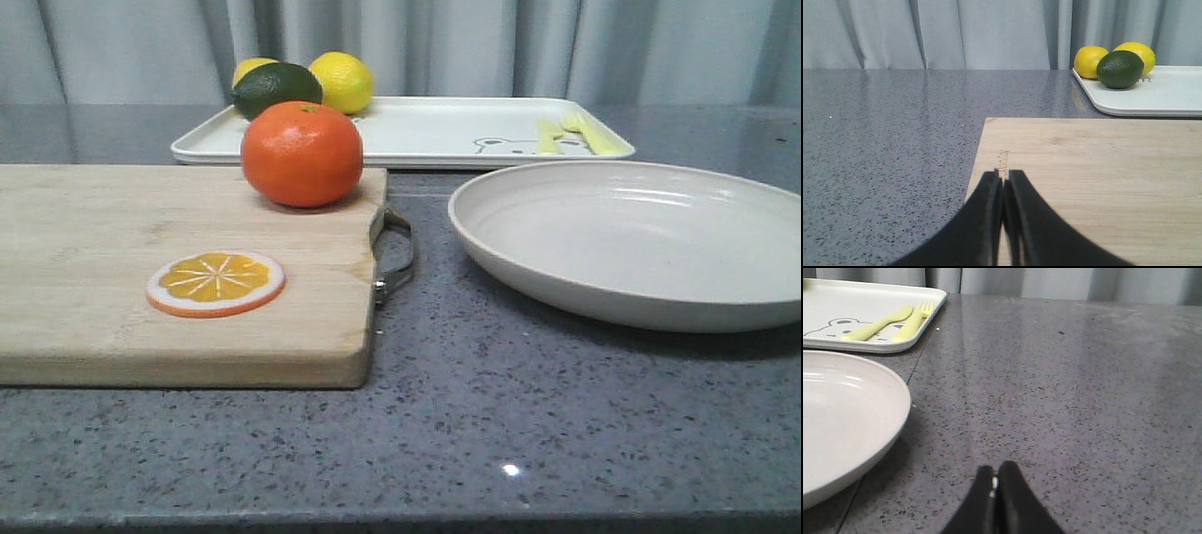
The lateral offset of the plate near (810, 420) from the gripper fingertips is 14.0cm to the left.
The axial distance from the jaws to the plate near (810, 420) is 16.1cm.
